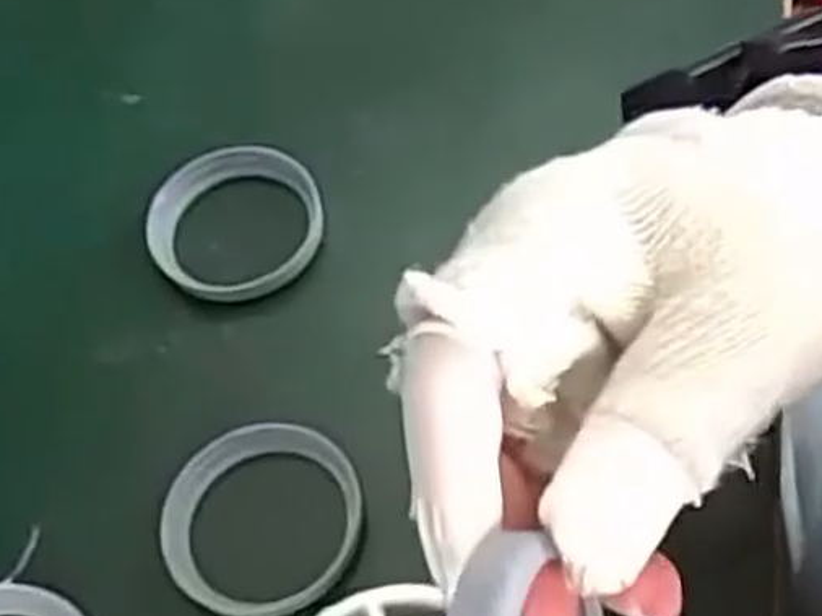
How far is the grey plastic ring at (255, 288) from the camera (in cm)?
41.5
